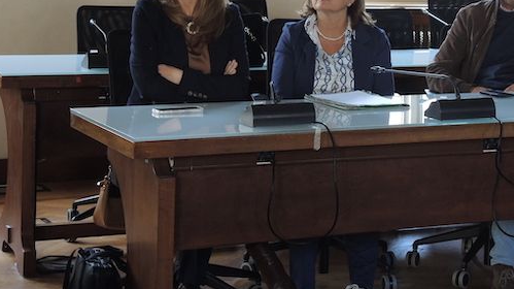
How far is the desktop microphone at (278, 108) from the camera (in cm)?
427.7
